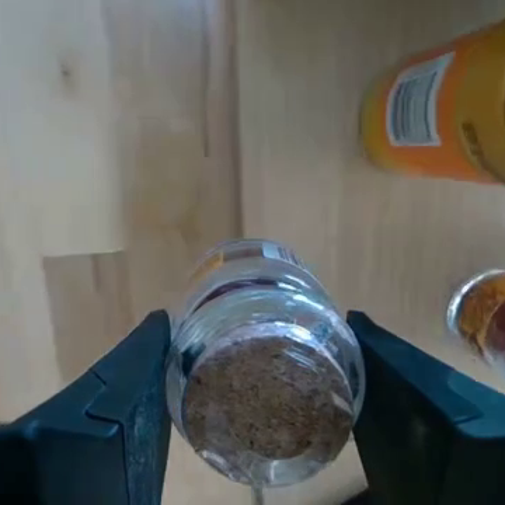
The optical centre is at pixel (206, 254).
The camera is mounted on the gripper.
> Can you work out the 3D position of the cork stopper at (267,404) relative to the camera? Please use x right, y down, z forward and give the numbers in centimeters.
[0.9, 2.6, 7.8]
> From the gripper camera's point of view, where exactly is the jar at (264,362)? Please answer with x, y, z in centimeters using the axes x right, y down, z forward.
[0.8, 1.8, 7.7]
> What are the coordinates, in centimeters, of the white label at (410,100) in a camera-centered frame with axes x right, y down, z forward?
[6.2, -4.9, 14.4]
